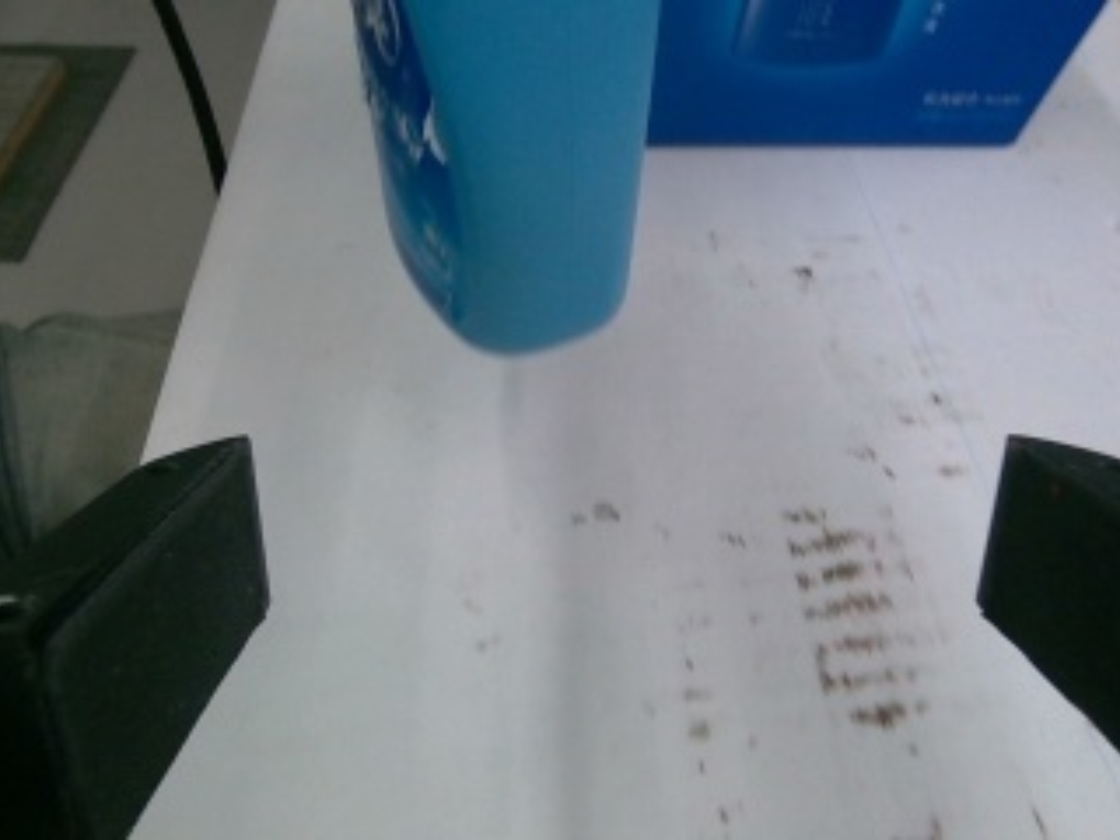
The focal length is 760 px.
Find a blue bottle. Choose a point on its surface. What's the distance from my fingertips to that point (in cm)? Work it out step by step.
Where the fingertips would meet: at (611, 463), depth ≈ 11.2 cm
Blue bottle: at (509, 78), depth ≈ 10.5 cm
Ahead = object depth - fingertip depth = 10.5 - 11.2 = -0.7 cm
Right of the fingertips ≈ -1.5 cm
Down from the fingertips ≈ -5.3 cm
Total distance = √(ahead² + right² + down²) = √((-0.7)² + (-1.5)² + (-5.3)²) = 5.6 cm
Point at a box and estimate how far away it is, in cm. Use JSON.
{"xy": [782, 71], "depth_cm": 33.8}
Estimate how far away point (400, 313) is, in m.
0.307
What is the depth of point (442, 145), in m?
0.114
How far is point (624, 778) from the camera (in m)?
0.214
